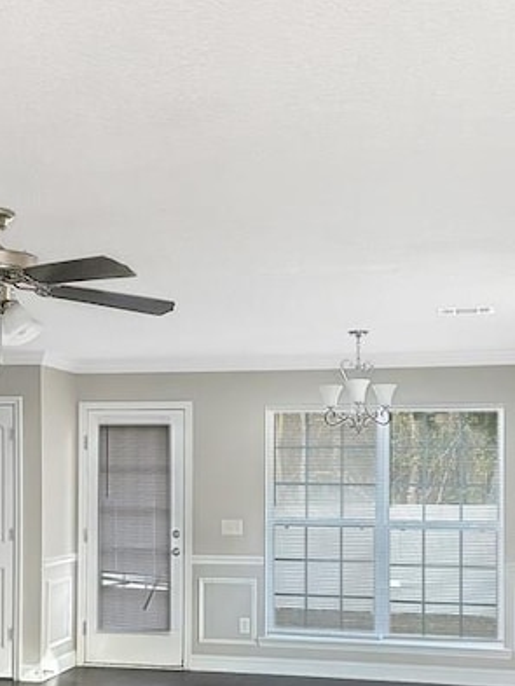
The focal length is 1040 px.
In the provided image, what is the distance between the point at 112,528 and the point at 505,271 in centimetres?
488

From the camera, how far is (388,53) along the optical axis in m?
2.32

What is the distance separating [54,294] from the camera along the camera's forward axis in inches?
141

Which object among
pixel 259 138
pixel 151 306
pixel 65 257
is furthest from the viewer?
pixel 65 257

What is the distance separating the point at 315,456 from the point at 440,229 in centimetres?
455

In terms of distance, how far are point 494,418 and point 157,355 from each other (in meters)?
2.64

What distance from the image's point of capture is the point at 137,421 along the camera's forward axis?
8.63 meters

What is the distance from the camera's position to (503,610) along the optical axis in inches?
304

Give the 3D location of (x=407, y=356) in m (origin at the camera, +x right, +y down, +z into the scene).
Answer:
(1.14, 0.12, 8.01)

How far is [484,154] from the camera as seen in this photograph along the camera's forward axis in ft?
9.92

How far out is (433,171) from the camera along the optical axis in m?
3.19

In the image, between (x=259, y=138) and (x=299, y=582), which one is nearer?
(x=259, y=138)

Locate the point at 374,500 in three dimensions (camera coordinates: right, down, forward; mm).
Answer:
(911, 1228, 8052)

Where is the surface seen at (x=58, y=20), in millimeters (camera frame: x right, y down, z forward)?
(-396, -636, 2160)

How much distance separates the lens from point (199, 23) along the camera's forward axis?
2.18 m

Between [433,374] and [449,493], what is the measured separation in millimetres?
920

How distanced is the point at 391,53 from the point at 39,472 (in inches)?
243

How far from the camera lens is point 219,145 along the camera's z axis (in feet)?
9.68

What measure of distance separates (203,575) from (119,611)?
2.64 feet

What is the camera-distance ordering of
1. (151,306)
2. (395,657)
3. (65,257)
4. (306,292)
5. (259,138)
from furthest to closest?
(395,657) > (306,292) > (65,257) > (151,306) > (259,138)

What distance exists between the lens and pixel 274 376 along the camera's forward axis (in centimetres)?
835

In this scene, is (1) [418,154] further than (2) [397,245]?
No
